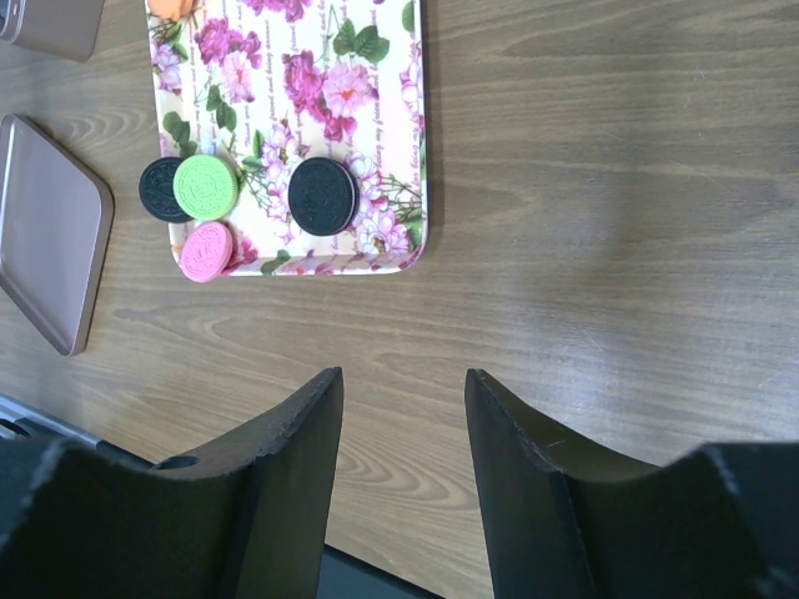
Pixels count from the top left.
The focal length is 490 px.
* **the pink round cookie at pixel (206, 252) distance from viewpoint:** 34 cm
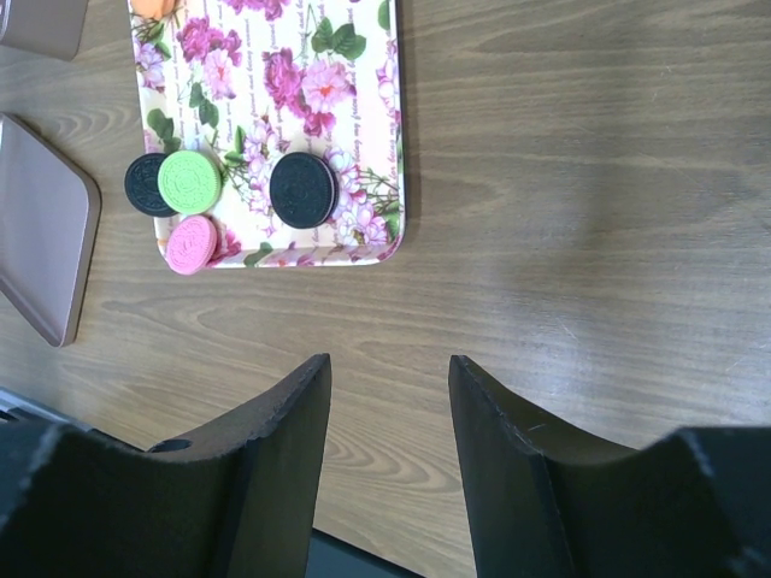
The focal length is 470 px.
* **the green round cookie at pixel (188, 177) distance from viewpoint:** 33 cm
